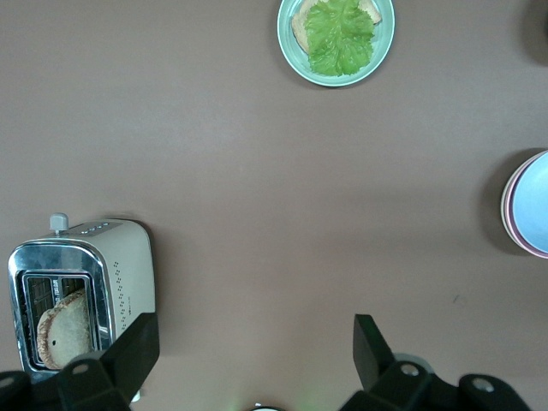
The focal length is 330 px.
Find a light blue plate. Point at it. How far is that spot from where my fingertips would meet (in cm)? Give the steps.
Where the fingertips would meet: at (255, 334), depth ≈ 16.4 cm
Light blue plate: at (529, 207), depth ≈ 59.4 cm
Forward = object depth − fingertip depth = 59.4 − 16.4 = 43.0 cm
Right of the fingertips ≈ 46.8 cm
Down from the fingertips ≈ -6.5 cm
Straight-line distance = √(forward² + right² + down²) = √(43.0² + 46.8² + (-6.5)²) = 63.9 cm
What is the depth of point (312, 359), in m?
0.689
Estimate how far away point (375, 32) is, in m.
0.565
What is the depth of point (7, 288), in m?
0.687
